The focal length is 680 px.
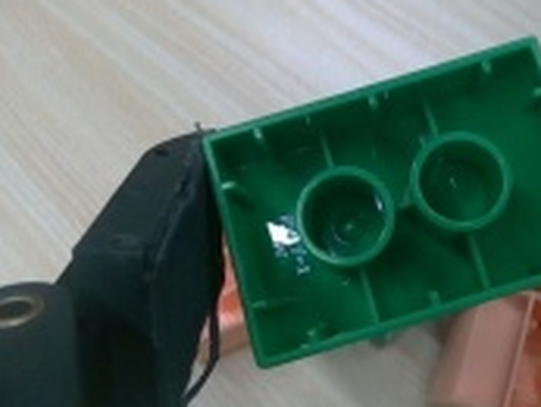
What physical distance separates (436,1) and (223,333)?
13.9cm

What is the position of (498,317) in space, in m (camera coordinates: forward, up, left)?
(0.170, -0.029, -0.058)

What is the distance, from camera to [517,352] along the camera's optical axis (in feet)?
0.539

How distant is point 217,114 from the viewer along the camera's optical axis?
0.226 metres

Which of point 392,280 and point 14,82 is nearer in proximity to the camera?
point 392,280

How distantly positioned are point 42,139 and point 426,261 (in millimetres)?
178

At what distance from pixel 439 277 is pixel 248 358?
0.121 metres

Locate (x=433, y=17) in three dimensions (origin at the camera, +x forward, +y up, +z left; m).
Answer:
(0.234, 0.066, -0.058)

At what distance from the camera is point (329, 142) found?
8.4 centimetres

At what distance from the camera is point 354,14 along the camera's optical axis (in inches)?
9.35

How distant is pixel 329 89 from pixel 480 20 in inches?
2.38

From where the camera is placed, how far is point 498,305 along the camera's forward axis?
0.564ft

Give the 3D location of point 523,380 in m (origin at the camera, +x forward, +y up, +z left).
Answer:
(0.164, -0.043, -0.062)

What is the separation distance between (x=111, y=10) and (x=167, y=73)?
0.120ft

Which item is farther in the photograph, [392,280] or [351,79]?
[351,79]

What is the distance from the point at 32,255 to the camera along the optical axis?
0.213 m

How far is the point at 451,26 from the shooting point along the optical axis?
0.759 feet

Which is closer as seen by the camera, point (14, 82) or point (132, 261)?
point (132, 261)

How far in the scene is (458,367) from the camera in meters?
0.168

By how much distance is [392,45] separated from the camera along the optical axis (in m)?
0.230

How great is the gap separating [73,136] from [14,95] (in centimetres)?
2.9
